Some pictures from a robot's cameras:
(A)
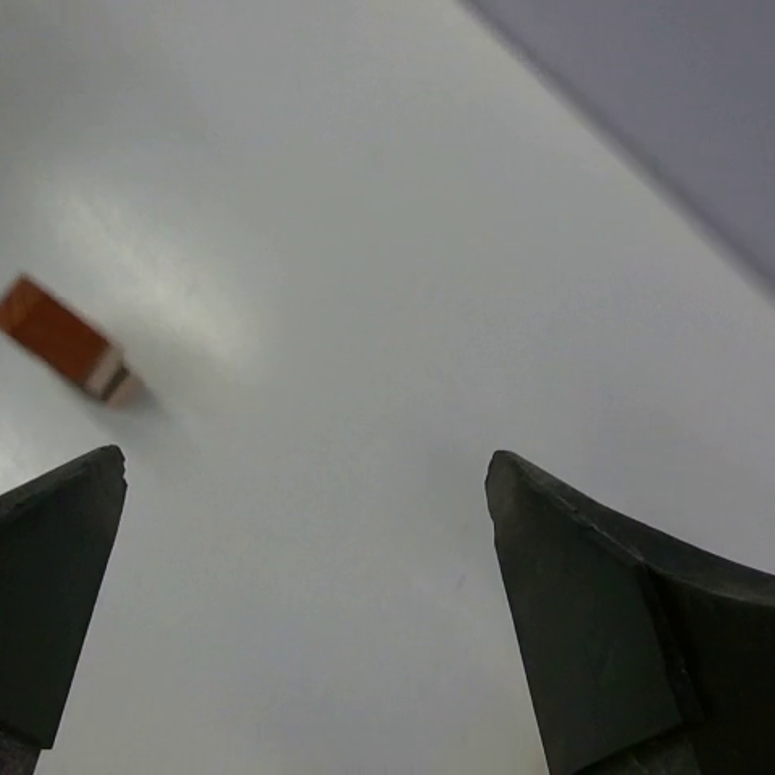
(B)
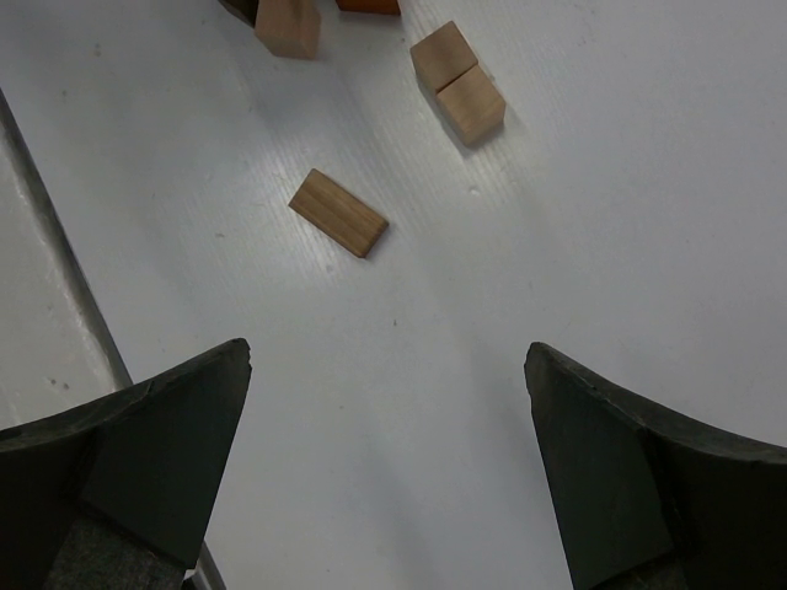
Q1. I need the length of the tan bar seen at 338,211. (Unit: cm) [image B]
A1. 6.1

